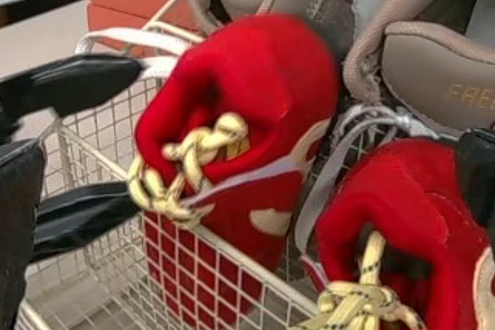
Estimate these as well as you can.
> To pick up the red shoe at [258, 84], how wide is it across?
about 2.6 inches
